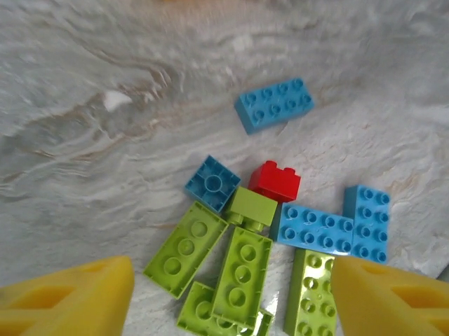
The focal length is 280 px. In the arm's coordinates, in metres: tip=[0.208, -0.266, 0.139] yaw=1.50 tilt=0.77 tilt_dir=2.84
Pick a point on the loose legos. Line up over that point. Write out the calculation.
Loose legos: pixel (245, 232)
Where the gripper would land: (198, 261)
Offset right in the picture: about 0.035 m
Offset up in the picture: about 0.021 m
Picture right, in the arm's axes = (cos(yaw), sin(yaw)) = (cos(1.50), sin(1.50)) = (0.071, 0.997)
Picture up, in the arm's axes = (-sin(yaw), cos(yaw)) = (-0.997, 0.071)
Move = offset right * picture right + offset up * picture up = 0.035 * (0.071, 0.997) + 0.021 * (-0.997, 0.071) = (-0.018, 0.036) m
New position = tip + move = (0.208, -0.266) + (-0.018, 0.036) = (0.190, -0.230) m
Distance to move = sqrt((-0.018)^2 + 0.036^2) = 0.040 m
Lined up before the move (within 0.02 m)? 0.040 >= 0.02, so no
